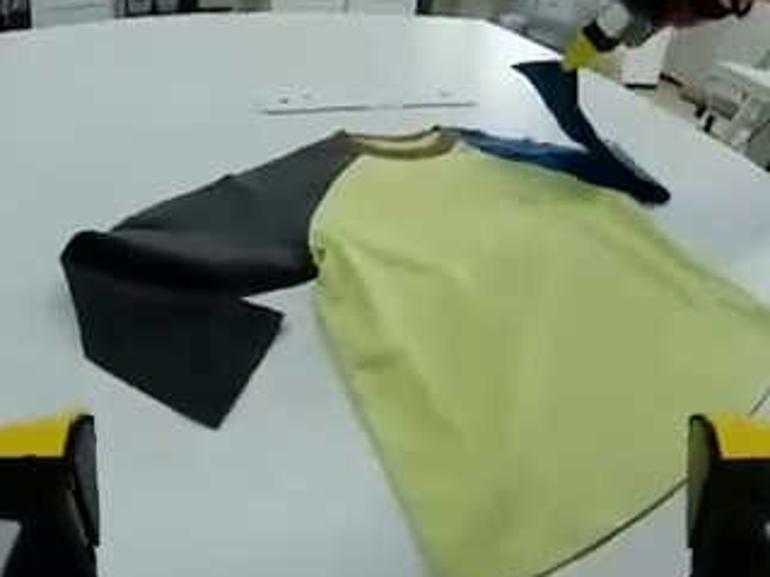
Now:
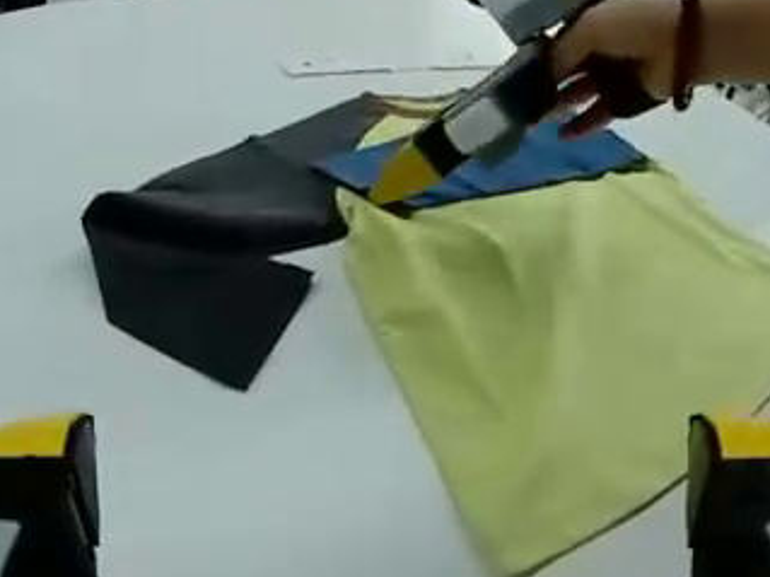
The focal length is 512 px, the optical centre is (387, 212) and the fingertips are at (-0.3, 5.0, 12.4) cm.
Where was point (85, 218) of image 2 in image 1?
[64, 256]
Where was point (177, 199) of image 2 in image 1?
[153, 238]
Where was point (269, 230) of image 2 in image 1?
[241, 271]
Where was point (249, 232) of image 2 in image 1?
[222, 273]
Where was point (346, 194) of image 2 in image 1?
[318, 235]
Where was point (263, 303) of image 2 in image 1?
[235, 344]
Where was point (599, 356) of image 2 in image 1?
[561, 395]
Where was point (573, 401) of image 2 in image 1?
[534, 438]
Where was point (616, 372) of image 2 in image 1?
[577, 411]
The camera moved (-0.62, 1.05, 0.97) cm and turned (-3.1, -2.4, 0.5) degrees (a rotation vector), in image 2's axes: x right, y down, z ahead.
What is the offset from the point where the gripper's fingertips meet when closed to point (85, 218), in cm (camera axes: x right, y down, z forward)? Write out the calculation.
Match in image 1: (64, 256)
Lens distortion: too large to triangulate
Depth by eye ~ 27.6 cm
Right of the camera ~ -18.6 cm
Down from the camera ~ 0.4 cm
From the fingertips = (right, down, depth) - fingertips = (-18.6, 0.4, 27.6) - (-0.3, 5.0, 12.4) = (-18.3, -4.6, 15.2) cm
Between the fingers? no
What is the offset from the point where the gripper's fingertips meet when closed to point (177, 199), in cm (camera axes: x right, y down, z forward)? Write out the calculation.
Match in image 1: (153, 238)
Lens distortion: too large to triangulate
Depth by eye ~ 30.4 cm
Right of the camera ~ -13.3 cm
Down from the camera ~ -0.8 cm
From the fingertips = (right, down, depth) - fingertips = (-13.3, -0.8, 30.4) - (-0.3, 5.0, 12.4) = (-13.0, -5.8, 18.0) cm
Between the fingers? no
